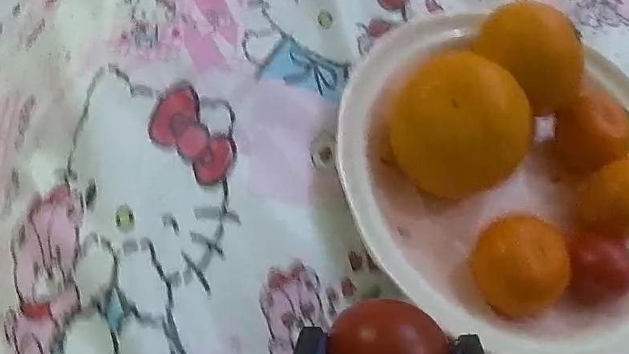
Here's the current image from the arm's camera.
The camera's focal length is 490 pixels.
Would tapping the smallest orange at x=519, y=264 from the right move it closer to the middle of the image? Yes
In this photo, which way should my eyes move to go from the small red tomato at x=603, y=268 to the largest, left or right? Left
Working up from the photo's lower edge, would the smallest orange at x=519, y=264 be met later than the largest? No
If I put my fingers on the left side of the largest, from the camera's view, are they between the largest and the small red tomato at x=603, y=268? No
